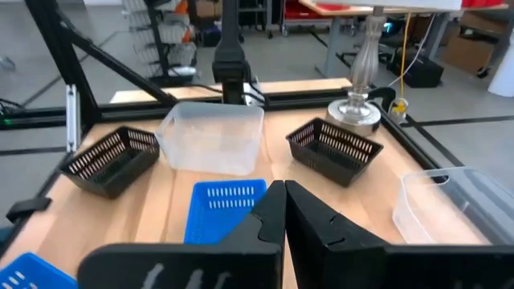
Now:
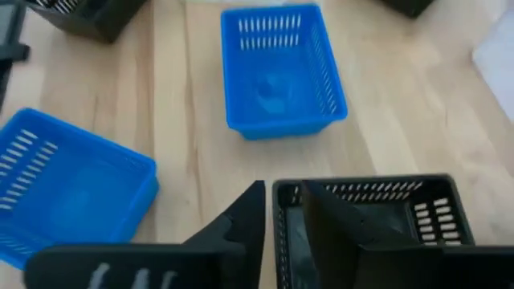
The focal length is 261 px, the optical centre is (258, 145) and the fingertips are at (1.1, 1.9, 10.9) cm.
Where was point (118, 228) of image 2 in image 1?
out of view
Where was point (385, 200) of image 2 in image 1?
out of view
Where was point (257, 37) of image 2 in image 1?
[221, 200]
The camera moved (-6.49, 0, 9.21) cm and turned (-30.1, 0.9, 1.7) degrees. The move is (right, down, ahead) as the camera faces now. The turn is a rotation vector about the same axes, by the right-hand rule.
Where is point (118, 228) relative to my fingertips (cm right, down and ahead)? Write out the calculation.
Match in image 1: out of view, so can't triangulate
Depth by eye ≈ 20.4 cm
Right of the camera ≈ -11.1 cm
Down from the camera ≈ 6.5 cm
Offset = (right, down, depth) - fingertips = (-11.1, 6.5, 20.4) - (1.1, 1.9, 10.9) = (-12.2, 4.6, 9.5) cm
Between the fingers? no
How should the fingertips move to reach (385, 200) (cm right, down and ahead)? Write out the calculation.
Match in image 1: out of view, so can't triangulate
Depth by eye ≈ 25.7 cm
Right of the camera = (x - centre x) * depth / focal length = (385 - 258) * 25.7 / 261 = 12.5 cm
Down from the camera = (y - centre y) * depth / focal length = (200 - 145) * 25.7 / 261 = 5.4 cm
Offset = (right, down, depth) - fingertips = (12.5, 5.4, 25.7) - (1.1, 1.9, 10.9) = (11.4, 3.5, 14.8) cm
Between the fingers? no
